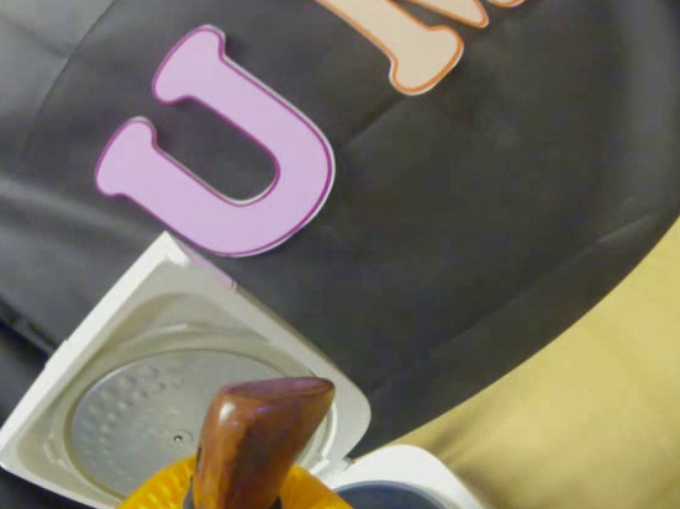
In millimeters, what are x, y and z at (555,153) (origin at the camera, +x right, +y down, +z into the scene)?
(287, -149, 441)

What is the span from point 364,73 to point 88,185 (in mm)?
387

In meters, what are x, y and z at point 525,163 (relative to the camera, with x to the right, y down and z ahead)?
(0.238, -0.130, 0.447)

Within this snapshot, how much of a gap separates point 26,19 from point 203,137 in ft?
1.20

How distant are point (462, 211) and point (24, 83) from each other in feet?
2.03

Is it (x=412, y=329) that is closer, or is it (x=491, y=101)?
(x=491, y=101)

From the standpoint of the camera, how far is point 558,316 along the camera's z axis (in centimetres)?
53.3

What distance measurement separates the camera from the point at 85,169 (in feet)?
1.42

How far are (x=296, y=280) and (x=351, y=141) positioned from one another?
8.10 inches

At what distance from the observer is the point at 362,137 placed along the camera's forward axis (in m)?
0.43

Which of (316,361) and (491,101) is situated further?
(491,101)

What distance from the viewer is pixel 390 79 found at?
0.41m

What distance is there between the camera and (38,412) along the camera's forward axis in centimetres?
15.6

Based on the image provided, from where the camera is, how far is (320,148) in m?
0.43

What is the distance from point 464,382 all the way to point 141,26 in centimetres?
70.8

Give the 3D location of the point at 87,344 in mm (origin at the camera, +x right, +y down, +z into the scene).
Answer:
(-122, 49, 159)

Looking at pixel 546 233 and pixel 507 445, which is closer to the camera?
pixel 507 445

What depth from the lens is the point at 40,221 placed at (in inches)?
17.92

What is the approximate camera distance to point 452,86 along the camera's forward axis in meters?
0.41

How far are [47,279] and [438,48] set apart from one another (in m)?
0.64

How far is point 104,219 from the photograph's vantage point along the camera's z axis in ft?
1.52
